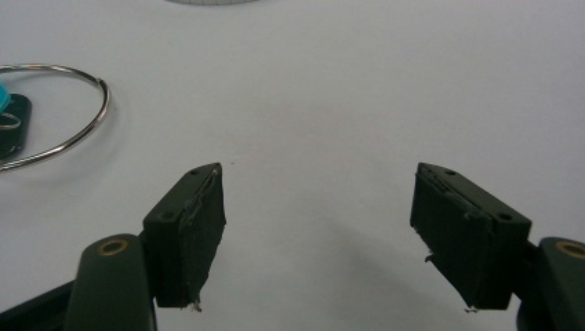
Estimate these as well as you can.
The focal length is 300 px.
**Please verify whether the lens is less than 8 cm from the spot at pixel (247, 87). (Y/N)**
N.

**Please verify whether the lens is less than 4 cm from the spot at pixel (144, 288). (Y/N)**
N.

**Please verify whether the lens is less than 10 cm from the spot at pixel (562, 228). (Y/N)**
N.

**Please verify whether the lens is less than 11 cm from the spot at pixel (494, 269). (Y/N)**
Y.

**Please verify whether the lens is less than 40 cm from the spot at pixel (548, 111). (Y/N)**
Y.

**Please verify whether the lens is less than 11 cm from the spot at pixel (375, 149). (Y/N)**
N.

